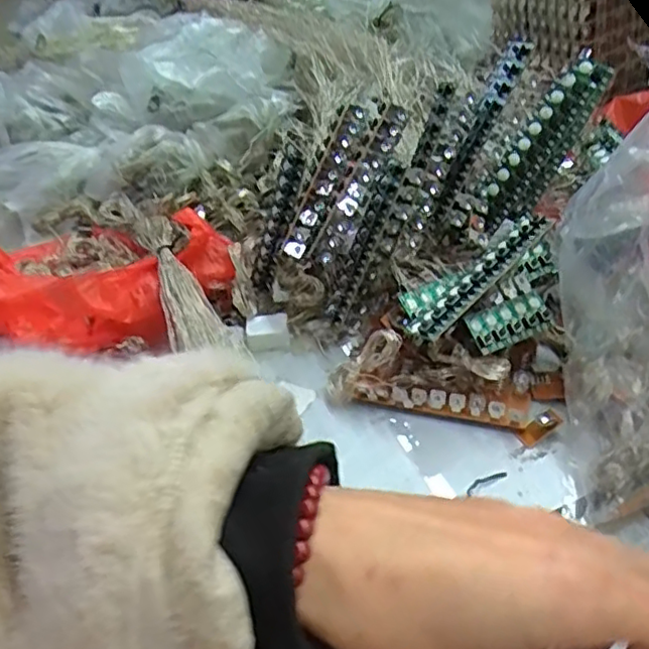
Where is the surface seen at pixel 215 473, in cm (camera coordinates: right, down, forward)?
(-2.9, 3.9, 16.8)

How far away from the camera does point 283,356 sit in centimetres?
37.8

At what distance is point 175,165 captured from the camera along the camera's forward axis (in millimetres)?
466

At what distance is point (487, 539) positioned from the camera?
0.177 m

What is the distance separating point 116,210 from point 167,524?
0.353 m

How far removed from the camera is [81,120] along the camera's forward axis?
1.924ft

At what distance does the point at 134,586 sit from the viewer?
149mm

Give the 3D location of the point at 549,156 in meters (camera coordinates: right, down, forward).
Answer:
(0.121, -0.090, 0.345)

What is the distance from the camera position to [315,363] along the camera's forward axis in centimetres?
36.7

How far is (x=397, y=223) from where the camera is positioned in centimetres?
33.7

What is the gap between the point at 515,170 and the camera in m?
0.348

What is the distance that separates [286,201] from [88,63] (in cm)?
34.3

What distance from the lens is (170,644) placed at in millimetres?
151

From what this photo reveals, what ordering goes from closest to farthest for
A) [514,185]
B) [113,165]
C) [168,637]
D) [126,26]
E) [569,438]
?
[168,637], [569,438], [514,185], [113,165], [126,26]

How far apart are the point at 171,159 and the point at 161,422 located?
1.092 feet

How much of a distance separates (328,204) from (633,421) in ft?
0.613

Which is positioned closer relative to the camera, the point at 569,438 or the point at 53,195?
the point at 569,438

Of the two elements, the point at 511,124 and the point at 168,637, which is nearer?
the point at 168,637

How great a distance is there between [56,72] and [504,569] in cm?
60.8

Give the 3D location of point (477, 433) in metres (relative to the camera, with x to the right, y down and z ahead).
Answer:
(0.075, 0.054, 0.317)

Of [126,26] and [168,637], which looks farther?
[126,26]

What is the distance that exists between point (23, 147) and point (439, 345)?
1.260ft

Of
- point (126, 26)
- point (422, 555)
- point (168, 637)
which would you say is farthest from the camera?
point (126, 26)
